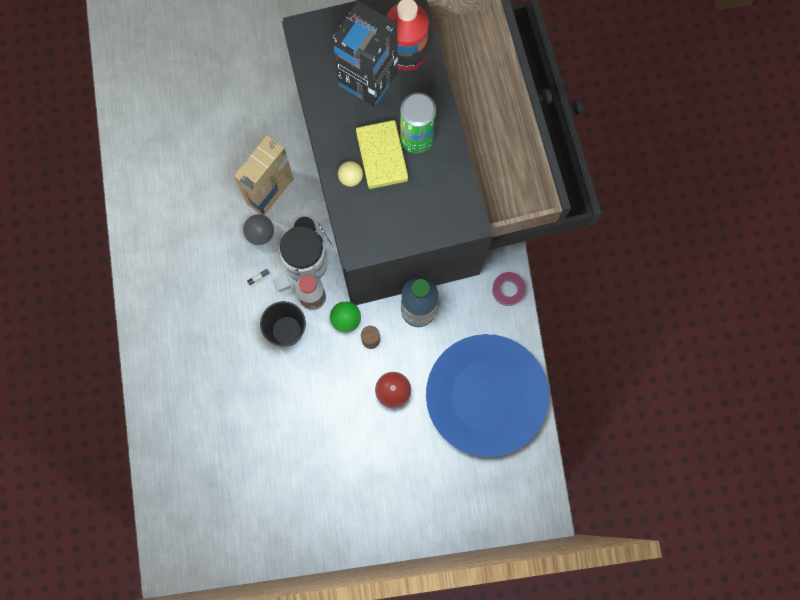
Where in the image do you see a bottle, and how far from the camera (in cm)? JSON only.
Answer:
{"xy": [310, 292], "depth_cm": 191.8}

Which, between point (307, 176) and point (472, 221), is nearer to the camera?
point (472, 221)

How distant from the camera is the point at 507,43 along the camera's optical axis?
73.30 inches

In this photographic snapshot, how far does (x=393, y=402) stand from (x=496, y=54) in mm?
629

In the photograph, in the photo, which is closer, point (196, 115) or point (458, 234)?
point (458, 234)

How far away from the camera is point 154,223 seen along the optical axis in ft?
6.76

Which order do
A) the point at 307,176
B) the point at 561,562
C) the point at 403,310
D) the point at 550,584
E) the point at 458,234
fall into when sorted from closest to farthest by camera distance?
1. the point at 561,562
2. the point at 458,234
3. the point at 403,310
4. the point at 307,176
5. the point at 550,584

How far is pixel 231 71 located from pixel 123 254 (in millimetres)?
405

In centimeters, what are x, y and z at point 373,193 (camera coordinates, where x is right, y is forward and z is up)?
(-4.2, 177.4, 17.0)

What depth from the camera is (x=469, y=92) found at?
190.2 centimetres

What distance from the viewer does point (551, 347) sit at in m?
2.85

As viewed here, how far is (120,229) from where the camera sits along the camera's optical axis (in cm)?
205.7

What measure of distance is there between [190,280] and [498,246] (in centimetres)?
56.9

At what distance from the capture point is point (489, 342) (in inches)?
78.75

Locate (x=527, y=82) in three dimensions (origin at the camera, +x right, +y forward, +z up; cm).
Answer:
(21.0, 182.5, 35.7)

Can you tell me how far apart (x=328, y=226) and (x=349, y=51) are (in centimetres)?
48.2

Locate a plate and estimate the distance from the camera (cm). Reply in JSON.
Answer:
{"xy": [487, 395], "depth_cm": 199.5}

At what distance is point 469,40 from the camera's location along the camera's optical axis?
1.92m

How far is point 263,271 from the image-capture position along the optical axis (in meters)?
2.03
